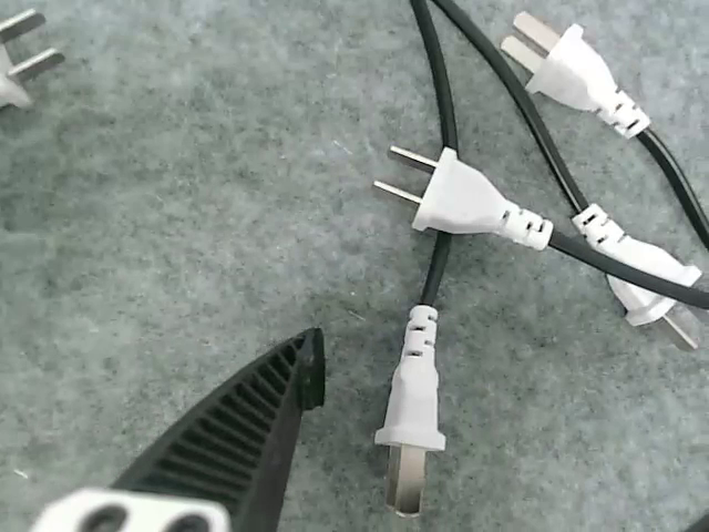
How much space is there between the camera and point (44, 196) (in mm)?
147

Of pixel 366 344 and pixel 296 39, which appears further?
pixel 296 39

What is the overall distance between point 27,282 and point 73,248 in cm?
1.5

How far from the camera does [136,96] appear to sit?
15.7cm

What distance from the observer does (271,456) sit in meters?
0.094

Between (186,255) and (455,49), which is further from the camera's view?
(455,49)

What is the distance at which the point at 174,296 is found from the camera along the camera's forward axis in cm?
14.5

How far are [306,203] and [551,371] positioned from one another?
0.092 meters

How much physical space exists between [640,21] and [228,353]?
0.191m

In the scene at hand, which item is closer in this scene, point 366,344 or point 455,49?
point 366,344

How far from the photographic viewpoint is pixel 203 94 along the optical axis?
0.526ft

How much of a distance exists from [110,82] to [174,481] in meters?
0.129

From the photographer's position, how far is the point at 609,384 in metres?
0.156

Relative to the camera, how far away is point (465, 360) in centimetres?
15.2

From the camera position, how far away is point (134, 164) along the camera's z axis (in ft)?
0.500

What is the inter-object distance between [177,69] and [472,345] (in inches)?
5.04

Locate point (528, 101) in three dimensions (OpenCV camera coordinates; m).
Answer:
(0.056, -0.057, 0.171)

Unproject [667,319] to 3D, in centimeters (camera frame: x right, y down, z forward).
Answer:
(9.4, 1.6, 15.6)

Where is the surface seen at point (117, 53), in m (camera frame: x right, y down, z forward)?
(-0.078, -0.068, 0.160)

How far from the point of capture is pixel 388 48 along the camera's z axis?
173 mm

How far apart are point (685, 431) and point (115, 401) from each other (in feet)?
0.556
